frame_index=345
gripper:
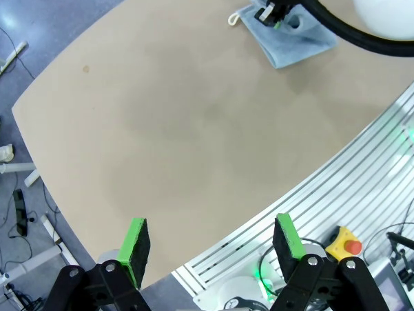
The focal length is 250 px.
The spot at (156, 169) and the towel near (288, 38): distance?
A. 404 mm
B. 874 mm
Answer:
A
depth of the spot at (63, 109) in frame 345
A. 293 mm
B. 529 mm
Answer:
B
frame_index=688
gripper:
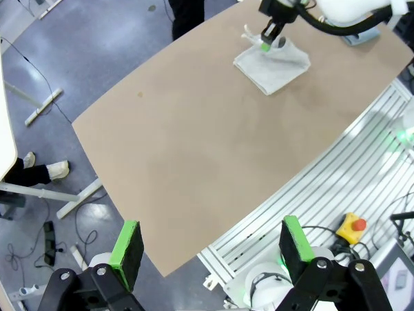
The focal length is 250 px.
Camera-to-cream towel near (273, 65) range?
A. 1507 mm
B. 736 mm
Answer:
B
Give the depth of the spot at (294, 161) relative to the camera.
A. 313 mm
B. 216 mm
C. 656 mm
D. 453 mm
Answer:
C
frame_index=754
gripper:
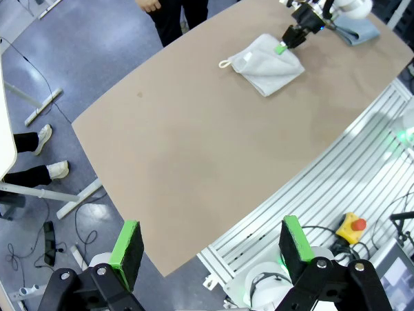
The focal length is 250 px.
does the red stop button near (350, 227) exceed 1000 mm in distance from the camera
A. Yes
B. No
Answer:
B
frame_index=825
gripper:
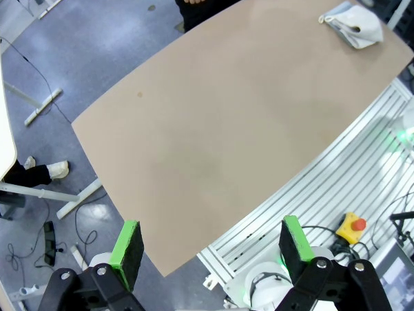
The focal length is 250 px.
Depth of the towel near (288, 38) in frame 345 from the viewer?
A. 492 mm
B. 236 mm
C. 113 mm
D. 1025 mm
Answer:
A
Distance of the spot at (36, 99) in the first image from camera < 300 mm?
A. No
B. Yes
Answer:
A
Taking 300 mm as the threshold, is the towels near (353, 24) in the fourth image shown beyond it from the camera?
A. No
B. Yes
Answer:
B
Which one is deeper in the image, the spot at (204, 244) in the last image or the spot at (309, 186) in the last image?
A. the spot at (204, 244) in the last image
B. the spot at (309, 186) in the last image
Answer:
B
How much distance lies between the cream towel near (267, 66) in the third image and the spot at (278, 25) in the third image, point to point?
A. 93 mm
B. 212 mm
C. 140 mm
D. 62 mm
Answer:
B
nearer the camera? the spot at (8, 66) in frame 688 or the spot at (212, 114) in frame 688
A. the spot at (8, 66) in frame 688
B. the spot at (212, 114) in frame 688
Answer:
B
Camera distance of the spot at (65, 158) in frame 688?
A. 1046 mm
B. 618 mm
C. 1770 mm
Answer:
C
